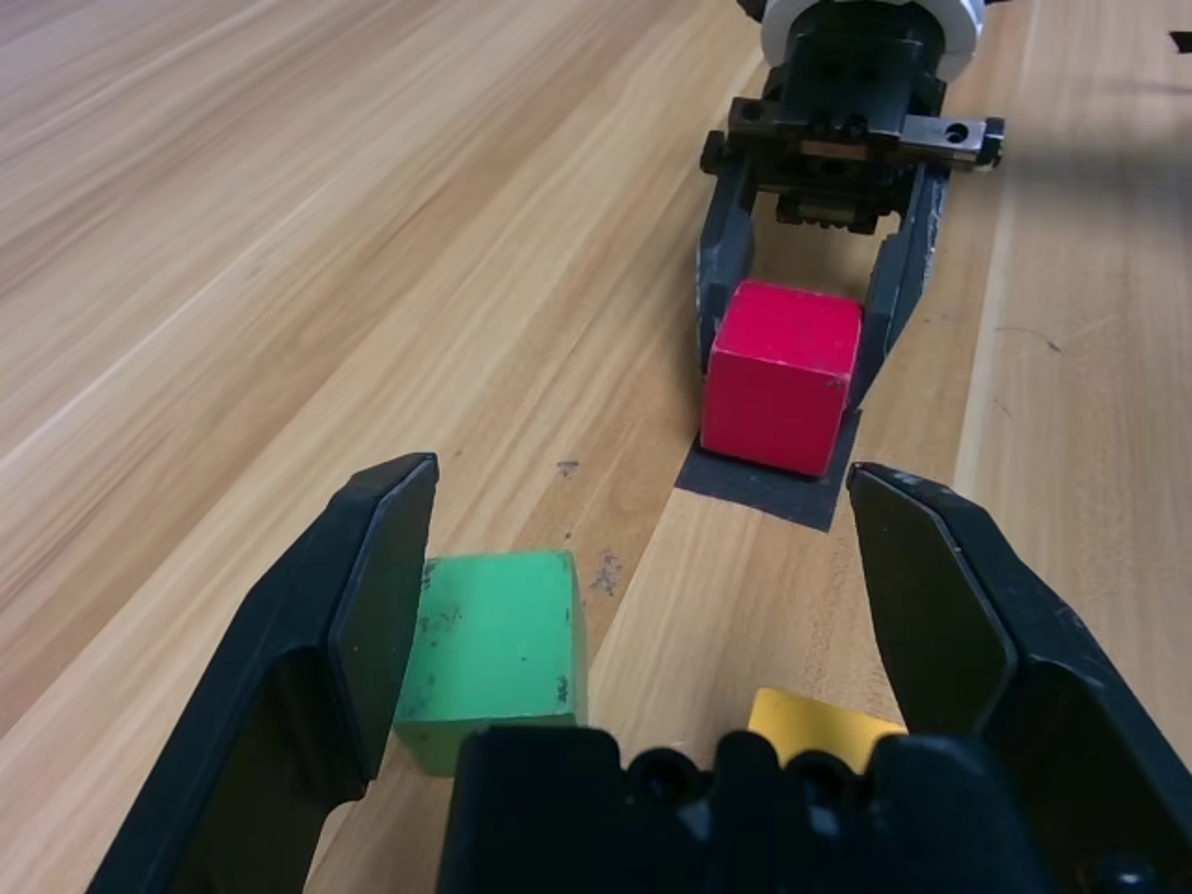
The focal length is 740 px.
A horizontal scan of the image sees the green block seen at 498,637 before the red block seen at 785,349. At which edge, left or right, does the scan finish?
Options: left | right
right
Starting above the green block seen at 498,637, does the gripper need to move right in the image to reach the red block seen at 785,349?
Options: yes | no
yes
